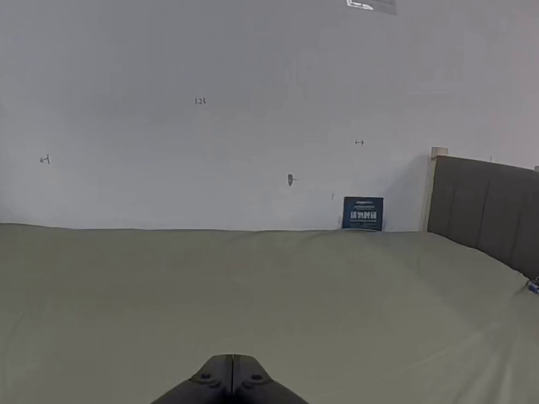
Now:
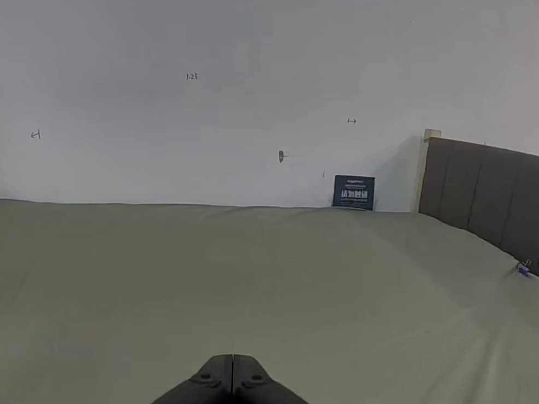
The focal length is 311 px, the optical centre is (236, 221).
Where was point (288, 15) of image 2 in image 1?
[294, 37]
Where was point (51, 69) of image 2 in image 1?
[60, 94]
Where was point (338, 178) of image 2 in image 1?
[347, 200]
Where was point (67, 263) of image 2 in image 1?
[81, 291]
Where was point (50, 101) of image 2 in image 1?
[59, 126]
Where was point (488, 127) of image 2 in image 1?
[494, 142]
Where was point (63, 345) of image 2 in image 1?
[83, 376]
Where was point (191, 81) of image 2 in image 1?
[200, 106]
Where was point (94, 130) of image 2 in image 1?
[104, 155]
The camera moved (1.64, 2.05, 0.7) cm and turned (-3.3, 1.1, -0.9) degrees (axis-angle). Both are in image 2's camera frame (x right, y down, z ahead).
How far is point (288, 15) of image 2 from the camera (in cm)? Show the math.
Match in image 1: (294, 37)
Lens distortion: too large to triangulate
Depth by eye ≈ 96.8 cm
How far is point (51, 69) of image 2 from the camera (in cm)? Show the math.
Match in image 1: (60, 94)
Lens distortion: too large to triangulate
Depth by eye ≈ 97.5 cm
